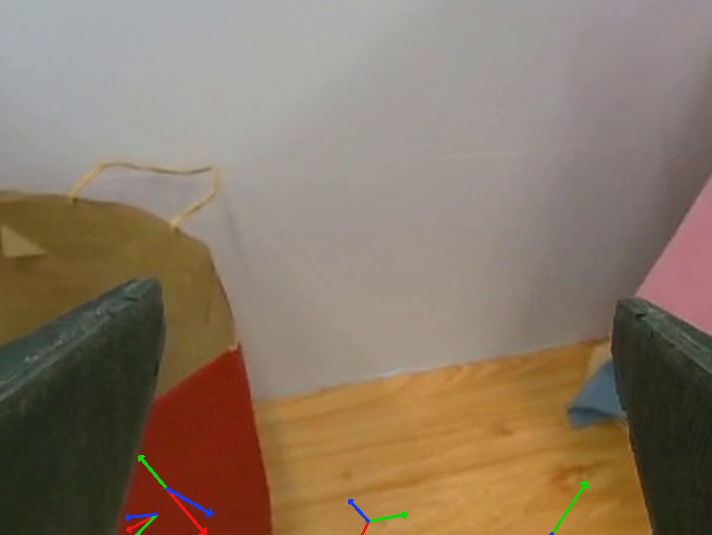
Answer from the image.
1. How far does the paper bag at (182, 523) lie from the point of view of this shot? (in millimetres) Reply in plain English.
The photo places the paper bag at (182, 523) at a depth of 387 millimeters.
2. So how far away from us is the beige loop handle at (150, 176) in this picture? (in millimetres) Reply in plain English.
The z-distance from the camera to the beige loop handle at (150, 176) is 541 millimeters.
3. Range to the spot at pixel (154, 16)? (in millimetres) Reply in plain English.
The range from the camera to the spot at pixel (154, 16) is 475 millimeters.
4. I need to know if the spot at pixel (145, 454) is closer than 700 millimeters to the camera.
yep
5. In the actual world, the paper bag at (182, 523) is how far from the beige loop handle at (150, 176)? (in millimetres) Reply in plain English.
Straight-line distance, the paper bag at (182, 523) to the beige loop handle at (150, 176): 250 millimeters.
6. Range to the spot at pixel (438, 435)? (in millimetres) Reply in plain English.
The z-distance from the camera to the spot at pixel (438, 435) is 689 millimeters.
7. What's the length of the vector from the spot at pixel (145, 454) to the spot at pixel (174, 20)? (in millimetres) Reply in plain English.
The estimated distance from the spot at pixel (174, 20) to the spot at pixel (145, 454) is 272 millimeters.
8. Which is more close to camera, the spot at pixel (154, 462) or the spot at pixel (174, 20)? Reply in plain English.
When the spot at pixel (154, 462) and the spot at pixel (174, 20) are compared by distance to the camera, the closer is the spot at pixel (154, 462).
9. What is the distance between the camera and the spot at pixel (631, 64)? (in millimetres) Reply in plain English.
The range from the camera to the spot at pixel (631, 64) is 610 millimeters.
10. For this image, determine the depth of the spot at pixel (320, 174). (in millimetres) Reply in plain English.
The spot at pixel (320, 174) has a depth from the camera of 582 millimeters.
